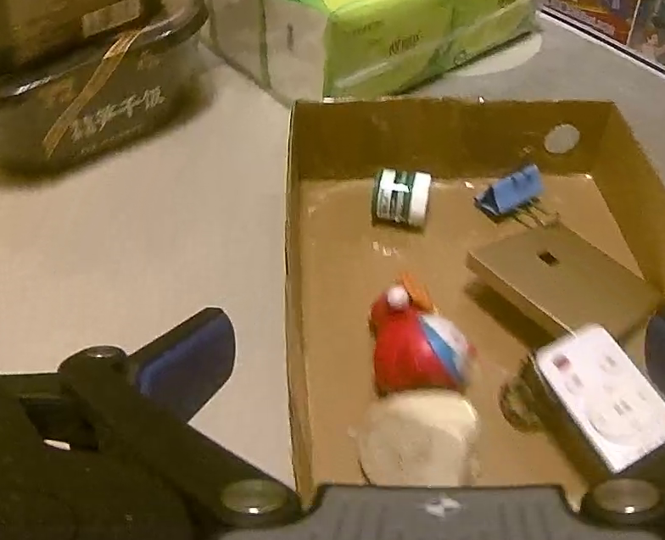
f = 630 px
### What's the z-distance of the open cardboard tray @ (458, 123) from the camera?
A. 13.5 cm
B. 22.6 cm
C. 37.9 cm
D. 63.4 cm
C.

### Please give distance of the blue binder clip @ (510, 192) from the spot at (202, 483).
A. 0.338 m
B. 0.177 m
A.

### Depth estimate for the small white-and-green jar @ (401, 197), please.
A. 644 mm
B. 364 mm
B.

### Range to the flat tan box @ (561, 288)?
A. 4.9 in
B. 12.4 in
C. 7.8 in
B.

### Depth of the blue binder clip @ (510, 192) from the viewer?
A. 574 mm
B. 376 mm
B.

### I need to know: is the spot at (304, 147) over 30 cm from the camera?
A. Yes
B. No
A.

